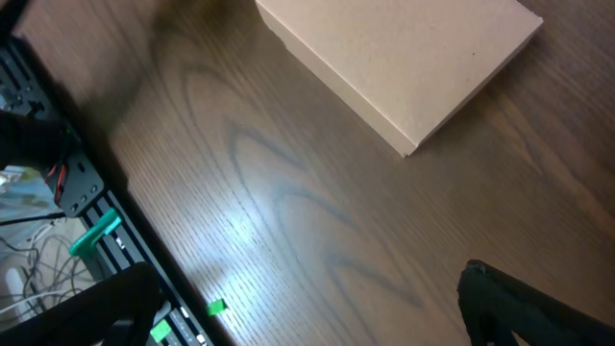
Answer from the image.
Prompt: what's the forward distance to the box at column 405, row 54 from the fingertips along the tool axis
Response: 19.6 centimetres

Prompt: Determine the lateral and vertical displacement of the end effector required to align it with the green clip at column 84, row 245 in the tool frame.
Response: 27.4 centimetres left, 17.1 centimetres down

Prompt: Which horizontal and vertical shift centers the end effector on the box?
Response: 8.0 centimetres right, 5.3 centimetres up

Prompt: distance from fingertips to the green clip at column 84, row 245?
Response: 40.0 centimetres

